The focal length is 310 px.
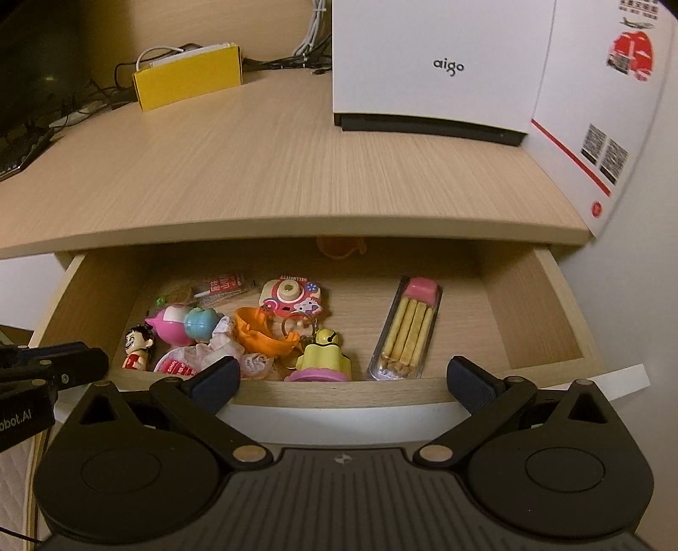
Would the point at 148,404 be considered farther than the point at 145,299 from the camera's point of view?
No

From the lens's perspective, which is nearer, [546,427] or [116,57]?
[546,427]

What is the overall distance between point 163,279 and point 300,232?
0.660ft

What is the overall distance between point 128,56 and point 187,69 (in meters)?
0.236

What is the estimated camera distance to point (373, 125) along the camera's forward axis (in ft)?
0.936

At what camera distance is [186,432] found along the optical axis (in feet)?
0.205

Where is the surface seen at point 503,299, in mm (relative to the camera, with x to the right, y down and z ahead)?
(157, 18, 275)

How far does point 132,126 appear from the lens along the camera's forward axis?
37.6 cm

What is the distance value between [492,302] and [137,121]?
1.897ft

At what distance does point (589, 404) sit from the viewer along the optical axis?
2.52 inches

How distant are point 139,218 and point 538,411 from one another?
25.9 centimetres

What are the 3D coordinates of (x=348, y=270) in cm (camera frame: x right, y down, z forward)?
(0.9, -1.0, 32.7)

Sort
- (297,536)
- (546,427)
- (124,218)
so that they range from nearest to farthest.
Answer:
(297,536) → (546,427) → (124,218)

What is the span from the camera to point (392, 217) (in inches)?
7.89

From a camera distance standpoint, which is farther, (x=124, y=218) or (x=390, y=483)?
(x=124, y=218)

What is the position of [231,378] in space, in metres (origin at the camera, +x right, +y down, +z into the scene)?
(-0.043, 0.038, 0.115)

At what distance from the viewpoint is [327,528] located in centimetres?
3.7

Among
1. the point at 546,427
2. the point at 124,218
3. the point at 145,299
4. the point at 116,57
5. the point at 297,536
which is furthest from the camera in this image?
the point at 116,57

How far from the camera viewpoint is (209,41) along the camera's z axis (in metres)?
0.472

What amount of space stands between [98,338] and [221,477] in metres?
0.268

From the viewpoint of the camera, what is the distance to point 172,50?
45.9 centimetres

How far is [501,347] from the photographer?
0.879 feet

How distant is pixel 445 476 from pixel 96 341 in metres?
0.299
